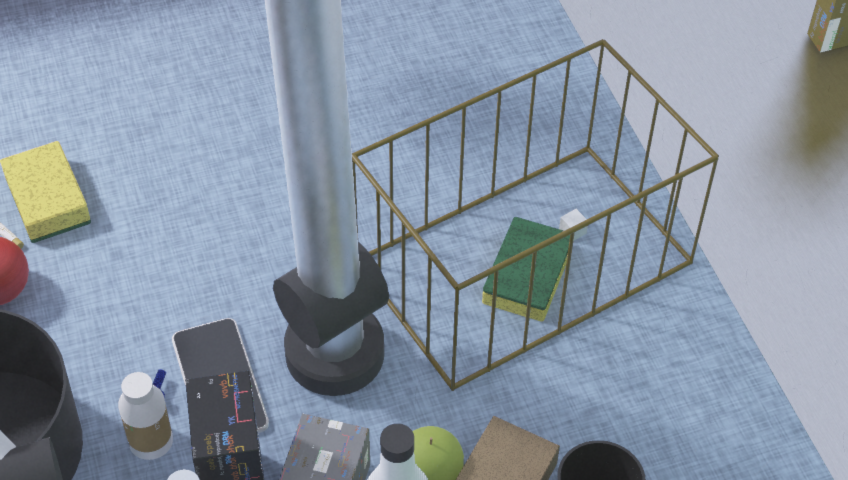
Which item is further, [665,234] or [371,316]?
[665,234]

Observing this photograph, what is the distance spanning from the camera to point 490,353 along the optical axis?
1612mm

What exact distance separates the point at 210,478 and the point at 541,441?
341 mm

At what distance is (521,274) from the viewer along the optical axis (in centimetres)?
168.6

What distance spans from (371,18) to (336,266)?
1.917 ft

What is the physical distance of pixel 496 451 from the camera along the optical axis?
153.6 centimetres

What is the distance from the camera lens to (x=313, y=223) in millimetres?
1429

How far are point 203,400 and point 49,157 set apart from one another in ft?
1.583

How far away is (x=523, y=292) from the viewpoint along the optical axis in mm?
1671

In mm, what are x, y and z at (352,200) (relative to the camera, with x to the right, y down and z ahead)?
(-67, -37, 1435)

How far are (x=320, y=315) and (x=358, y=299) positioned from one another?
0.044m

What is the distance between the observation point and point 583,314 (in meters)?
1.688

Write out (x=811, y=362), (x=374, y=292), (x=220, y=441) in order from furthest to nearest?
(x=811, y=362) → (x=374, y=292) → (x=220, y=441)

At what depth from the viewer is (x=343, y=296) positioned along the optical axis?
4.985 ft

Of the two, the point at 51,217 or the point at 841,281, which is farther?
the point at 841,281

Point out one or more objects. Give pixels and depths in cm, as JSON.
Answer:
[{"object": "bottle", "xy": [145, 417], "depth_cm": 151.0}, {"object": "box", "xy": [224, 427], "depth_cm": 141.3}]

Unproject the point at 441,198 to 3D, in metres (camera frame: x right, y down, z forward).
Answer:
(0.021, -0.049, 1.789)

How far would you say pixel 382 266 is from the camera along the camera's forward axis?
172.6 centimetres
